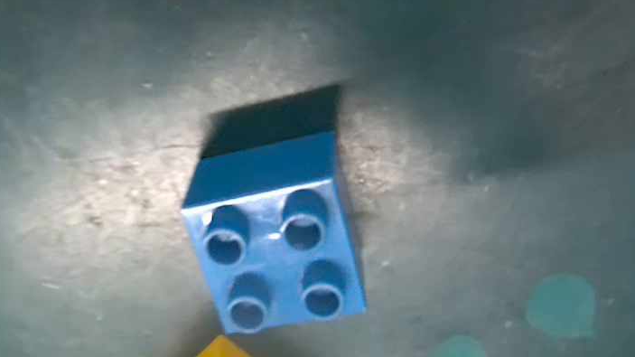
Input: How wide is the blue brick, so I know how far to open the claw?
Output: 0.031m
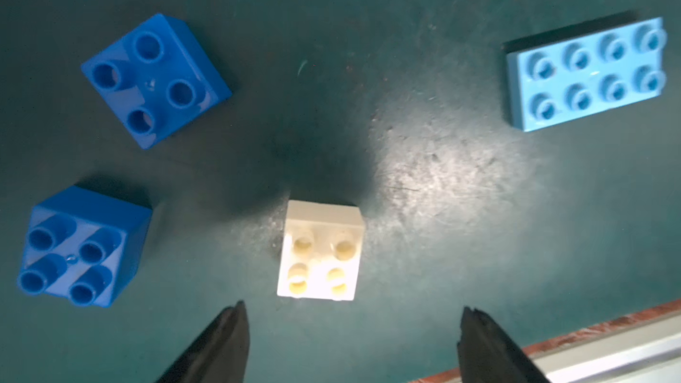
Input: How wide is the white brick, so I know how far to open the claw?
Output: 0.030m
